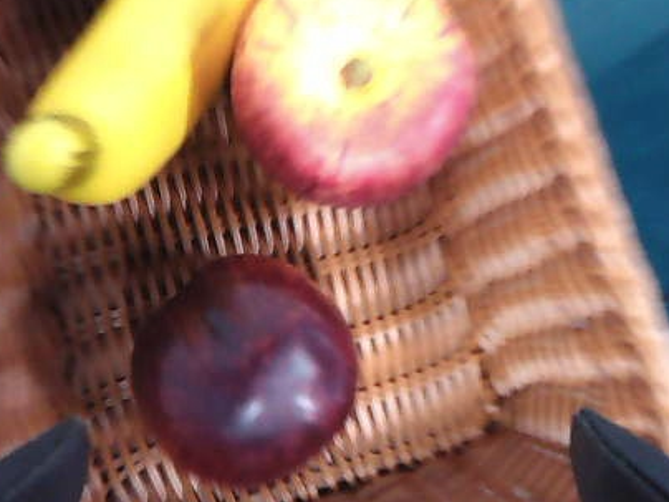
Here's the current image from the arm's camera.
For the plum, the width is 5.6 cm.
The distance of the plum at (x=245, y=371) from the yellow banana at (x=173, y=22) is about 9.7 cm.
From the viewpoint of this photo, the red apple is 19.6 cm away.
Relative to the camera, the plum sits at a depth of 18.4 cm.
